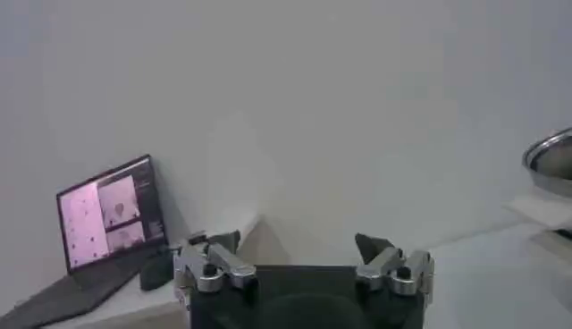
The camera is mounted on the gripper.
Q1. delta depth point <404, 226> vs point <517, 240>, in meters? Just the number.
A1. 0.110

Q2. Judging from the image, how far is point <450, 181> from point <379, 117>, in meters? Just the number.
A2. 0.214

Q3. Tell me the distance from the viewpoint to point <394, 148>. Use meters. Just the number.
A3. 0.670

